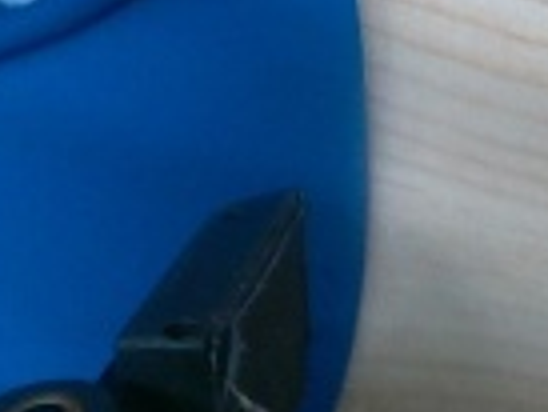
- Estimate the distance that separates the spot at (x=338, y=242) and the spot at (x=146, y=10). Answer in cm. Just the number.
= 4.0
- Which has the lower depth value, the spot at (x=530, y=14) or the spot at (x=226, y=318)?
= spot at (x=226, y=318)
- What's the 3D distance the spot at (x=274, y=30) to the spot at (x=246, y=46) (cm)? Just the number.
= 0.5
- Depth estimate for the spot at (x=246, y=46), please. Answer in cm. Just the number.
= 12.4
